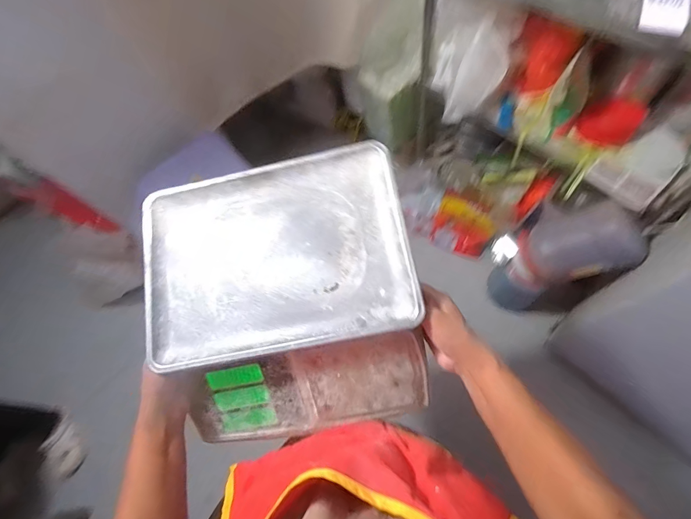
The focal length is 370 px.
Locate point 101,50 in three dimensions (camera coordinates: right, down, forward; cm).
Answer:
(-81.8, -70.1, 123.8)

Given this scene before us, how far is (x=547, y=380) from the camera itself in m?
1.26

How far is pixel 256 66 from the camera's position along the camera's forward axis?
1.21 m

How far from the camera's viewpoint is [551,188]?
46.17 inches

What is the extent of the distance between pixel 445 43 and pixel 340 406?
3.160ft

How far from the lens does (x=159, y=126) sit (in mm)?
1538

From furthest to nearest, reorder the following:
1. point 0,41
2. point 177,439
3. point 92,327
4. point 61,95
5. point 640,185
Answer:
point 92,327, point 61,95, point 0,41, point 640,185, point 177,439

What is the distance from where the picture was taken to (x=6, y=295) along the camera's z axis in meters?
1.32

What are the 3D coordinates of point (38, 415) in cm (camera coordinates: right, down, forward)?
(-96.7, 49.1, 116.1)

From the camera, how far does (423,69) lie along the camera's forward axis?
1089 mm

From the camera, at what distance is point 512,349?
1318 mm

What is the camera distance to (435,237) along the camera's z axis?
1.42 m

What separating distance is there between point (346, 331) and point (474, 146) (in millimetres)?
1223

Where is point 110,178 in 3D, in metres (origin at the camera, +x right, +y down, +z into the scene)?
(-0.973, -0.333, 1.527)

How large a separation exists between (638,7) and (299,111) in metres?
1.21

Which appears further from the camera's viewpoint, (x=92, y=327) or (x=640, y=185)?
(x=92, y=327)

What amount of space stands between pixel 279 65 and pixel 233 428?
3.672ft

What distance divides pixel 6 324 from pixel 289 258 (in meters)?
1.42

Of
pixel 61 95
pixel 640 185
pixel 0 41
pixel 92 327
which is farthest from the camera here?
pixel 92 327

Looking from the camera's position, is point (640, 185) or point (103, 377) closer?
point (640, 185)

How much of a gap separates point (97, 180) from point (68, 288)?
46.1cm

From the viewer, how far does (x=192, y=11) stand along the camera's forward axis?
3.417ft

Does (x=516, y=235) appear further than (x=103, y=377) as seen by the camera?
No
